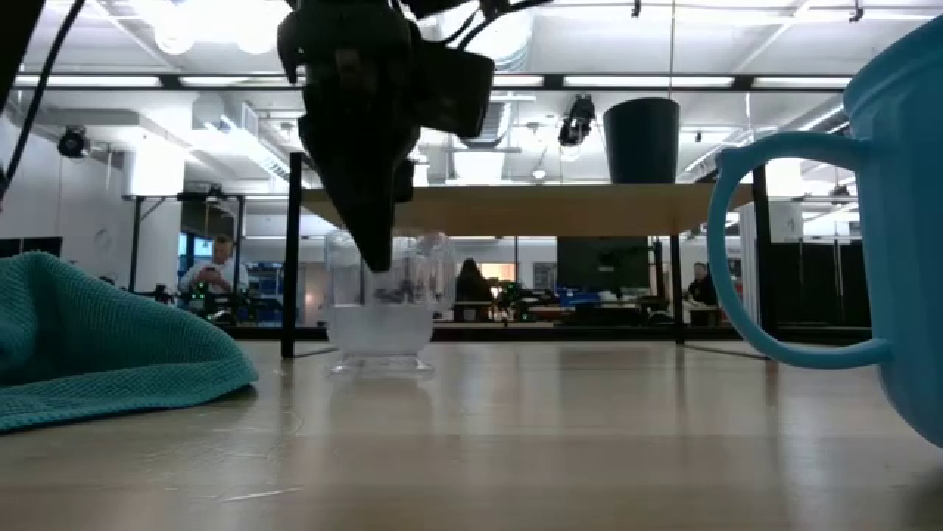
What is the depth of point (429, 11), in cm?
30.4
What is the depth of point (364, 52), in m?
0.233
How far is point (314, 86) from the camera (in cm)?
26.3
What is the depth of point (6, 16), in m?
0.371
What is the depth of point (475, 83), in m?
0.279
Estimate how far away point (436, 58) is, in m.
0.279
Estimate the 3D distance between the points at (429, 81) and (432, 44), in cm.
2.5
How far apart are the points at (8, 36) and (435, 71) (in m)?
0.362
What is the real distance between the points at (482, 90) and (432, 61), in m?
0.033
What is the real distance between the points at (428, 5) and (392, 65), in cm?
6.0
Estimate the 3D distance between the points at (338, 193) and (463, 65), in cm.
10.5
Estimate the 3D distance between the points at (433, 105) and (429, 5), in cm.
6.2
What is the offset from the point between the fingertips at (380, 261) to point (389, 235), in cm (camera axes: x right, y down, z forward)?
0.6, -1.4, -0.4
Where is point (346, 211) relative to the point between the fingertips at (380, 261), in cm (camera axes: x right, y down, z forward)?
-1.7, -2.7, -0.9
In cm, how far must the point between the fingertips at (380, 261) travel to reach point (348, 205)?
3.5
